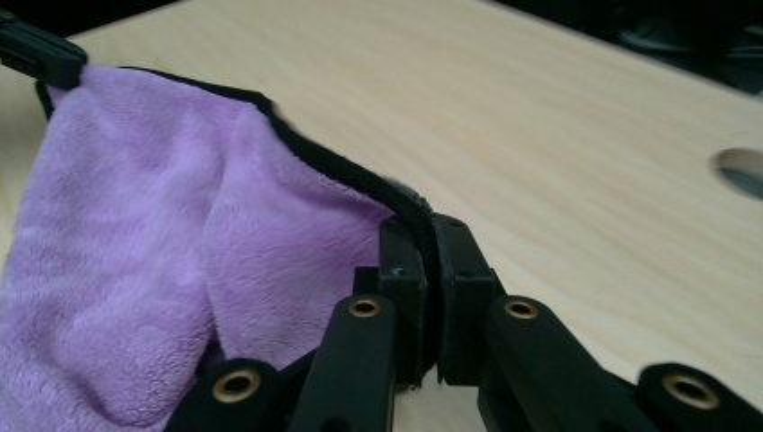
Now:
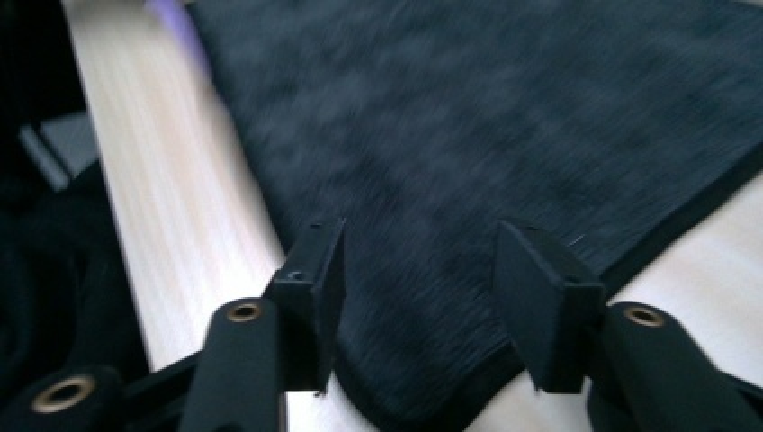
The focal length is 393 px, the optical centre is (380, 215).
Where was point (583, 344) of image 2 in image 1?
on the gripper
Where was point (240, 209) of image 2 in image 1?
out of view
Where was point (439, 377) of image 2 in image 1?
out of view
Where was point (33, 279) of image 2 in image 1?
out of view
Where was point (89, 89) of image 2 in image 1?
out of view
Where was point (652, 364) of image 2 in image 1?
on the gripper
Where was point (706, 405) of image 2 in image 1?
on the gripper
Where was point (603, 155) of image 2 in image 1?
out of view
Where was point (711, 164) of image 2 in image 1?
out of view
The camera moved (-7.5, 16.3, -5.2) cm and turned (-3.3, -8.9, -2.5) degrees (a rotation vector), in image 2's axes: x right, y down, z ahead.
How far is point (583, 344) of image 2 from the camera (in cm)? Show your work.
Same point in image 1: it moves with the camera, so can't triangulate
Depth: about 6.9 cm
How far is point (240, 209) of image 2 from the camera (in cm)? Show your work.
Same point in image 1: out of view, so can't triangulate
Depth: about 18.9 cm
